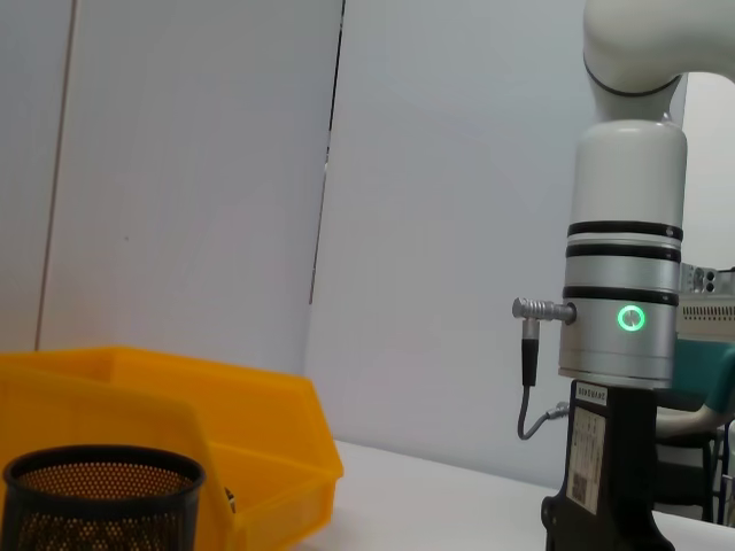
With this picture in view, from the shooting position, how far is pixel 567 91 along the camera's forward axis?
76.2cm

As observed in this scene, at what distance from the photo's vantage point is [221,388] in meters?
0.526

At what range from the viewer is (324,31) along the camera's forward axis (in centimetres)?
83.5

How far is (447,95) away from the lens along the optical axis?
812mm

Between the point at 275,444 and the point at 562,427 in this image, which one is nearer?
the point at 275,444

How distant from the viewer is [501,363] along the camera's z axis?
0.779m

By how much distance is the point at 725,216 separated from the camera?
2.307 metres

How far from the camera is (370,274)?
33.11 inches

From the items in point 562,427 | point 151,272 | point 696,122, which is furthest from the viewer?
point 696,122

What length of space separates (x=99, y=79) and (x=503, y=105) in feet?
1.447

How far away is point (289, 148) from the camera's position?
2.596 ft

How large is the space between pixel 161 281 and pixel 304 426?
209 mm

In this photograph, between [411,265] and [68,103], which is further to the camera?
[411,265]

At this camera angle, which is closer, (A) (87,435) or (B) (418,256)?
(A) (87,435)

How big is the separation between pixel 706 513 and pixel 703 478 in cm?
10.7

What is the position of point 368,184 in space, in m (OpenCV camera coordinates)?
(0.010, -0.114, 0.846)

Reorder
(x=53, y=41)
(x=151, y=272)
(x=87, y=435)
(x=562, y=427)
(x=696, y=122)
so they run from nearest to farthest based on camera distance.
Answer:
(x=87, y=435) → (x=53, y=41) → (x=151, y=272) → (x=562, y=427) → (x=696, y=122)

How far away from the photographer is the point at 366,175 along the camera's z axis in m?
0.847

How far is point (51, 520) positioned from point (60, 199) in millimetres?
302

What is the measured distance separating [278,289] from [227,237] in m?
0.120

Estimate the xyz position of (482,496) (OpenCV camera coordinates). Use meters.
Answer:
(0.118, 0.209, 0.674)

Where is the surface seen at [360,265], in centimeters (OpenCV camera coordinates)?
(0.1, -1.5, 84.6)

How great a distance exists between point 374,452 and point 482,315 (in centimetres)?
19.9
